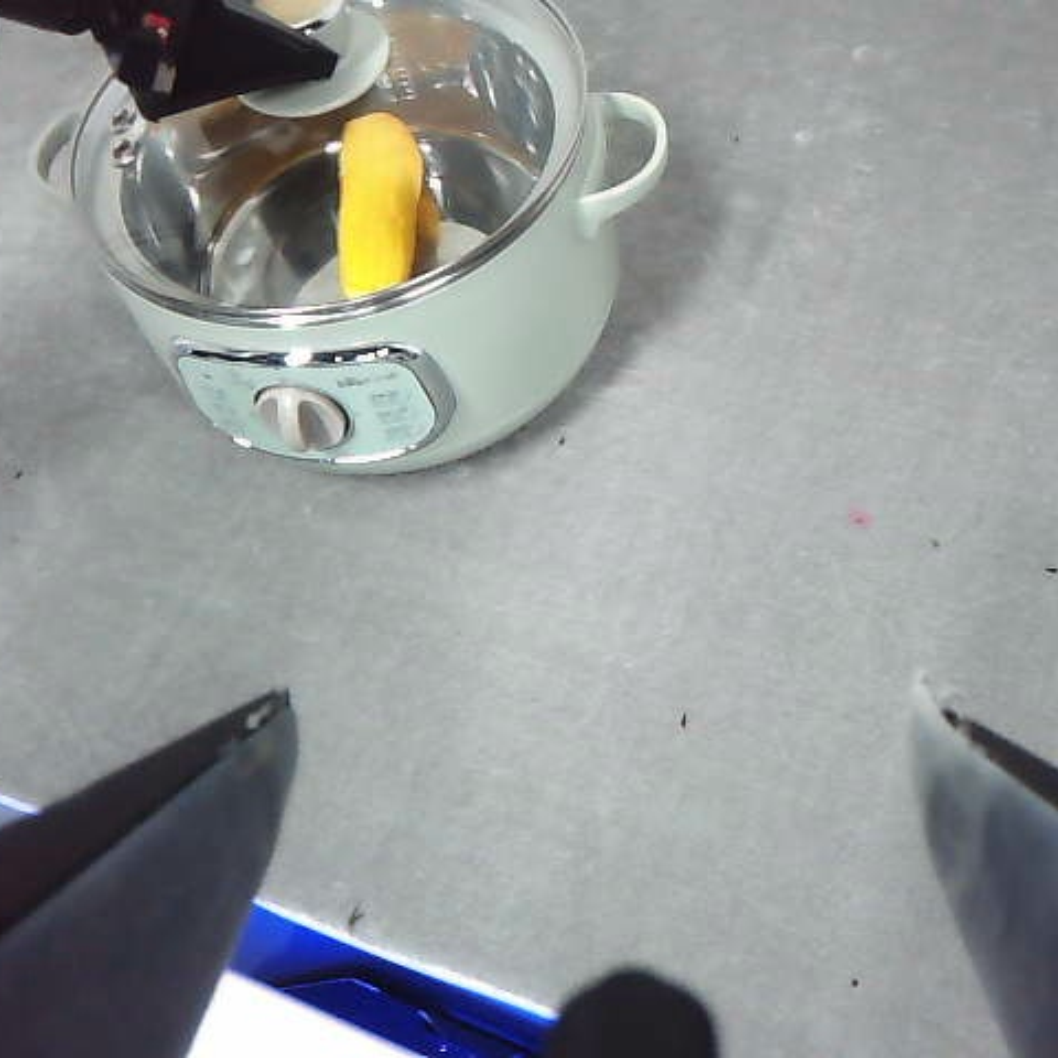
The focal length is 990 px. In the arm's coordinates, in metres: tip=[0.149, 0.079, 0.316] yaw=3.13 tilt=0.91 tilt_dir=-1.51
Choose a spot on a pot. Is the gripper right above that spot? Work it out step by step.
Pot: pixel (538, 309)
Going straight down, the gripper lands at: (676, 984)
Gap right in the image ≈ -0.054 m
Gap up in the image ≈ 0.263 m
Image right, in the arm's axes = (cos(yaw), sin(yaw)) = (cos(3.13), sin(3.13)) = (-1.000, 0.012)
Image up, in the arm's axes = (-sin(yaw), cos(yaw)) = (-0.012, -1.000)
Move = gap right · image right + gap up · image up = -0.054 · (-1.000, 0.012) + 0.263 · (-0.012, -1.000) = (0.051, -0.264) m
Goal = tip + move = (0.149, 0.079) + (0.051, -0.264) = (0.200, -0.185) m
Distance to move = √(0.051² + (-0.264)²) = 0.269 m
Lined up (within 0.02 m)? 0.269 ≥ 0.02, so no
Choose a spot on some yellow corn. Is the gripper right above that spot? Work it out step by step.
Yellow corn: pixel (384, 203)
Going straight down, the gripper lands at: (676, 984)
Gap right in the image ≈ -0.137 m
Gap up in the image ≈ 0.345 m
Image right, in the arm's axes = (cos(yaw), sin(yaw)) = (cos(3.13), sin(3.13)) = (-1.000, 0.012)
Image up, in the arm's axes = (-sin(yaw), cos(yaw)) = (-0.012, -1.000)
Move = gap right · image right + gap up · image up = -0.137 · (-1.000, 0.012) + 0.345 · (-0.012, -1.000) = (0.133, -0.347) m
Goal = tip + move = (0.149, 0.079) + (0.133, -0.347) = (0.282, -0.268) m
Distance to move = √(0.133² + (-0.347)²) = 0.372 m
Lined up (within 0.02 m)? 0.372 ≥ 0.02, so no
